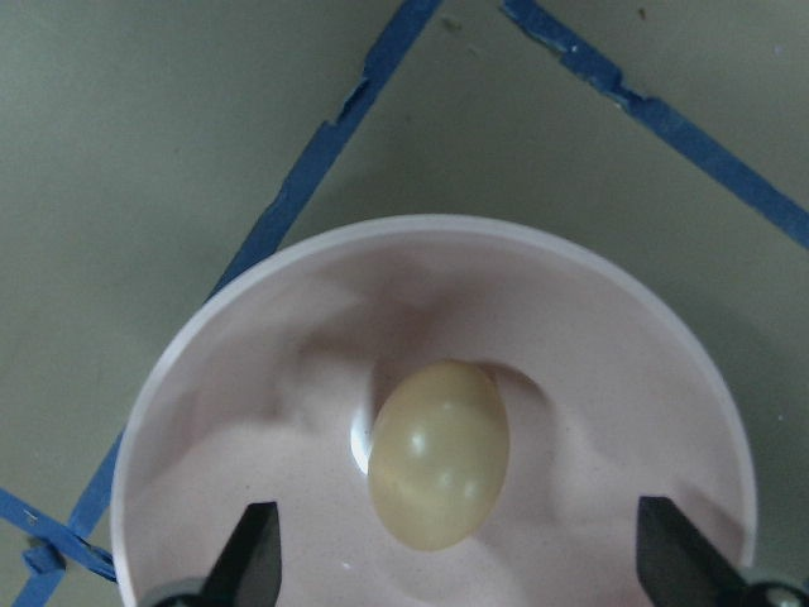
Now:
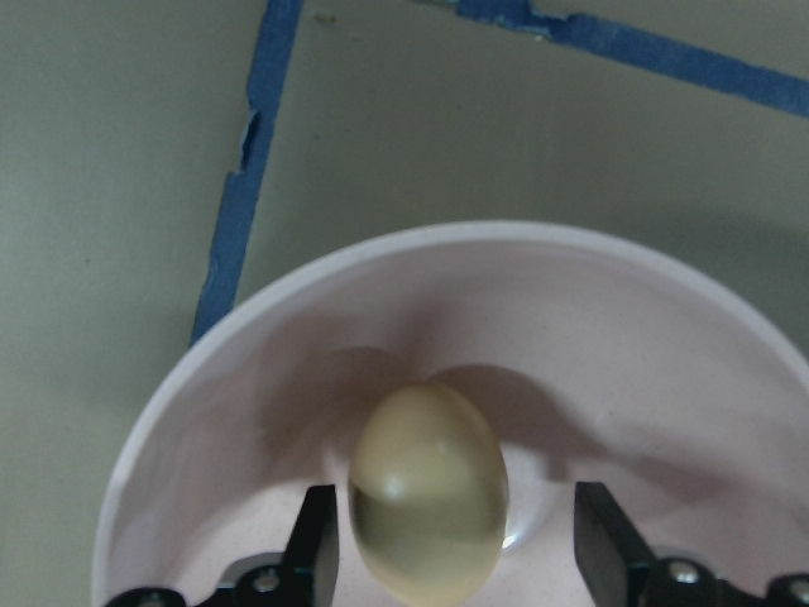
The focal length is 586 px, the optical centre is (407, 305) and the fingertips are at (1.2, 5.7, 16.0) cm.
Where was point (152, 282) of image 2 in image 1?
[225, 189]
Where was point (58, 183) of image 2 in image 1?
[177, 75]
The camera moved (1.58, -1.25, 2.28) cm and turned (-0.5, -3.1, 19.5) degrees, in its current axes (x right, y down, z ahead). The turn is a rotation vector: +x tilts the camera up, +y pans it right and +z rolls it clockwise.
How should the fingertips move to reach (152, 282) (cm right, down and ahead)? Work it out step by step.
In image 1: (225, 189)
Lens distortion: small
Without the rotation = (225, 189) rotated by (0.5, 3.1, -19.5) degrees = (230, 247)
Parallax in x = 230 − 152 = 78 px
Pixels from centre = 230 − 407 = -177 px
Depth = (focal length × move right − pixels from centre × move ahead) ÷ parallax = (586 × 1.58 − (-177) × 2.28) ÷ 78 = (925.88 − (-403.56)) ÷ 78 = 1329.44 ÷ 78 = 17.0 cm
Right of the camera = (x − centre x) × depth ÷ focal length = (152 − 407) × 17.0 ÷ 586 = -7.4 cm
Down from the camera = (y − centre y) × depth ÷ focal length = (282 − 305) × 17.0 ÷ 586 = -0.7 cm
From the fingertips = (right, down, depth) − fingertips = (-7.4, -0.7, 17.0) − (1.2, 5.7, 16.0) = (-8.6, -6.4, 1.0) cm
Is that point where the fingertips would close? no
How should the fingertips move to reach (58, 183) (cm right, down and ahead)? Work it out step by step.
In image 1: (177, 75)
Lens distortion: small
Without the rotation = (177, 75) rotated by (0.5, 3.1, -19.5) degrees = (149, 157)
Parallax in x = 149 − 58 = 91 px
Pixels from centre = 149 − 407 = -258 px
Depth = (focal length × move right − pixels from centre × move ahead) ÷ parallax = (586 × 1.58 − (-258) × 2.28) ÷ 91 = (925.88 − (-588.24)) ÷ 91 = 1514.12 ÷ 91 = 16.6 cm
Right of the camera = (x − centre x) × depth ÷ focal length = (58 − 407) × 16.6 ÷ 586 = -9.9 cm
Down from the camera = (y − centre y) × depth ÷ focal length = (183 − 305) × 16.6 ÷ 586 = -3.5 cm
From the fingertips = (right, down, depth) − fingertips = (-9.9, -3.5, 16.6) − (1.2, 5.7, 16.0) = (-11.1, -9.2, 0.6) cm
Is that point where the fingertips would close? no
